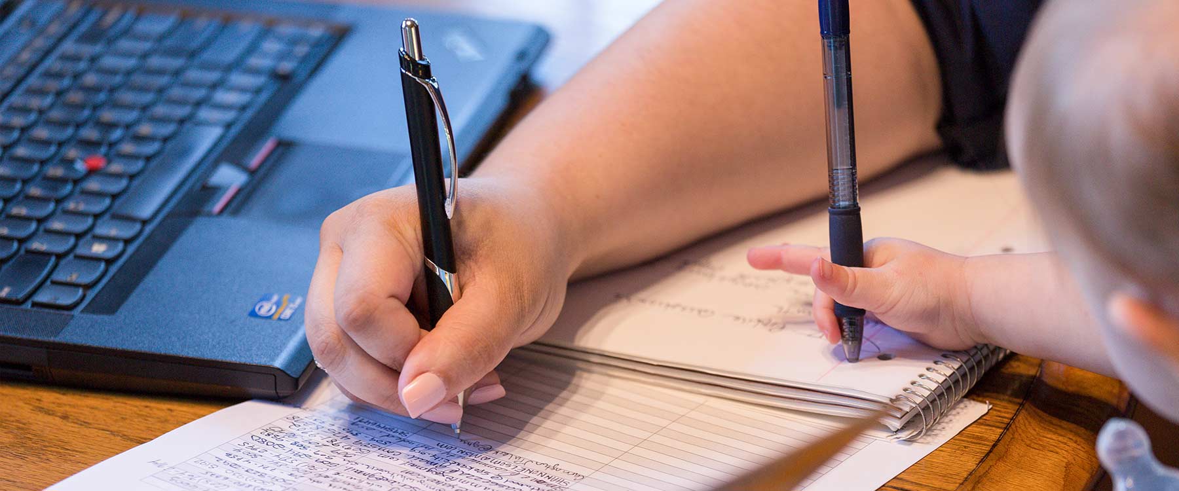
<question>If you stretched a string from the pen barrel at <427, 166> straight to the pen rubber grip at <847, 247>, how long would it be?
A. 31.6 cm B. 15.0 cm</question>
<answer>B.</answer>
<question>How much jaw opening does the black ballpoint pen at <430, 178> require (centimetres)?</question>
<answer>1.3 cm</answer>
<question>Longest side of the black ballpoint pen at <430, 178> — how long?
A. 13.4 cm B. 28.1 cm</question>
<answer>A.</answer>
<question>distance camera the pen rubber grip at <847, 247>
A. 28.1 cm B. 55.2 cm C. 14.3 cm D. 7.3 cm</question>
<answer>B.</answer>
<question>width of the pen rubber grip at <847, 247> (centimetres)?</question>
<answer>1.1 cm</answer>
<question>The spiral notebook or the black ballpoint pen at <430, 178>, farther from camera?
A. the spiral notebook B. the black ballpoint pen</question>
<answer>A.</answer>
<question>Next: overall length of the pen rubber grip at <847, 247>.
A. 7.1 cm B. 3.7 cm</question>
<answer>B.</answer>
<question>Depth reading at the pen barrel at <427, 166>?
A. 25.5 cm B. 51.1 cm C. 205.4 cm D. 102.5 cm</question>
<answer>B.</answer>
